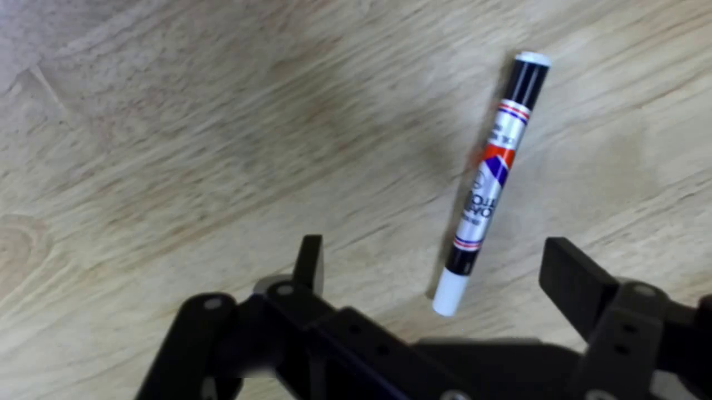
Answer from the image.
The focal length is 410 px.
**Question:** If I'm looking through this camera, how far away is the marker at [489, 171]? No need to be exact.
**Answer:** 21 centimetres

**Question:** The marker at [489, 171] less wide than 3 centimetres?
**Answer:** yes

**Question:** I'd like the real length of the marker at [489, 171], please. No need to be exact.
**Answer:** 15 centimetres

